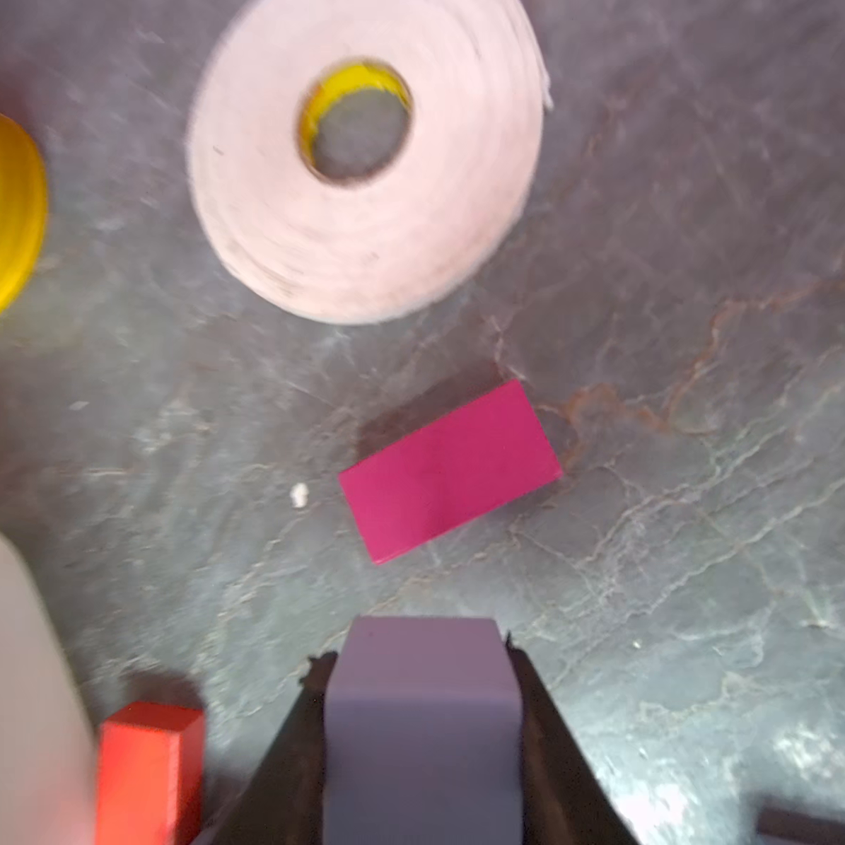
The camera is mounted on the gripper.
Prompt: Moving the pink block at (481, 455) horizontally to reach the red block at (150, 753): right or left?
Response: Left.

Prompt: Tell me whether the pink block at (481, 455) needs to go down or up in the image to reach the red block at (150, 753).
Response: Down.

